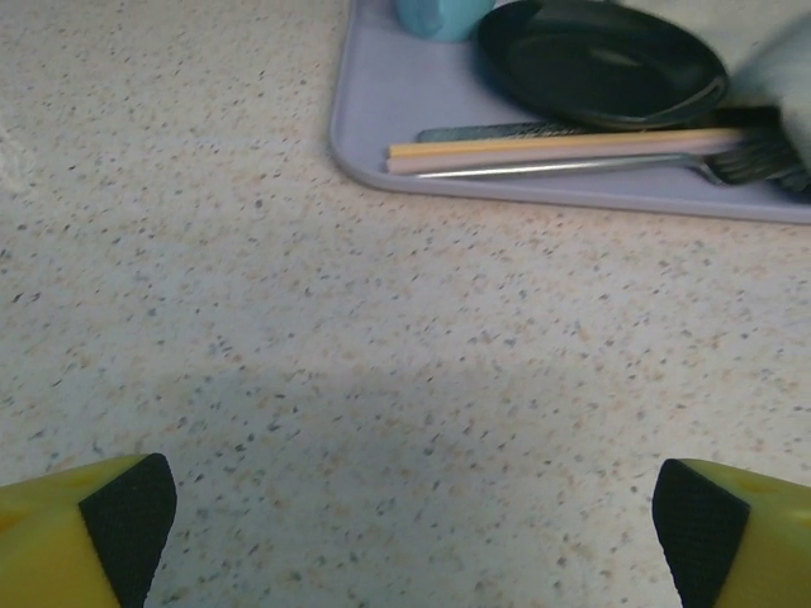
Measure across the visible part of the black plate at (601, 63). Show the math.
True size ≈ 14.6 cm
Edge pixels: (476, 34), (725, 93)
Apparent size = sqrt((725 - 476)^2 + (93 - 34)^2) = 256 px
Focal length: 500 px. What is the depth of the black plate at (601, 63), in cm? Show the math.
Distance = focal length * true size / apparent size = 500 * 14.6 / 256 = 28.5 cm
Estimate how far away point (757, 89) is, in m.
0.256
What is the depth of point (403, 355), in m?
0.189
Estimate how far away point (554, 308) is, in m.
0.208
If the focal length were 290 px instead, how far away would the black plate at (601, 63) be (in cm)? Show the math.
Distance = focal length * true size / apparent size = 290 * 14.6 / 256 = 16.5 cm
